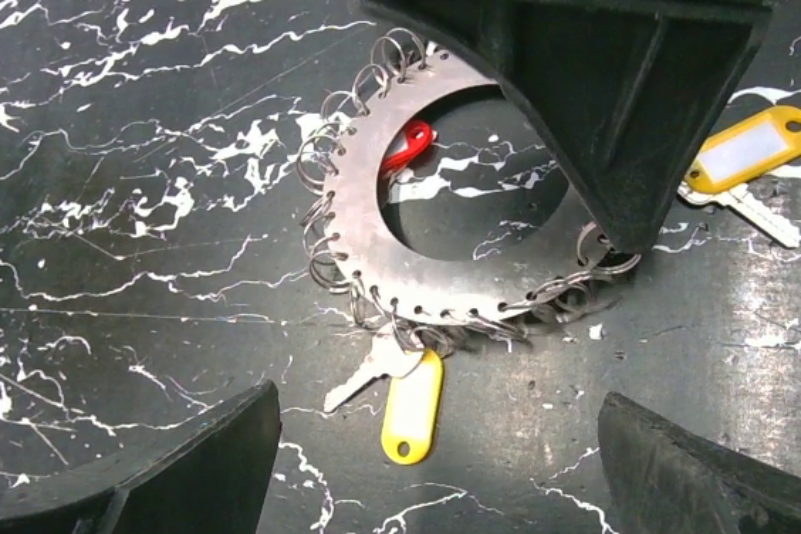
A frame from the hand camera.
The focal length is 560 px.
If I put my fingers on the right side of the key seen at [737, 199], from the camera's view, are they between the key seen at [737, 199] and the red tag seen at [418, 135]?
no
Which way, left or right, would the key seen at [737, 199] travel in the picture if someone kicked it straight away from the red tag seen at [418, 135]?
right
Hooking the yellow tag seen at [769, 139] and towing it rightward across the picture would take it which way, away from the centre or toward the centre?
away from the centre
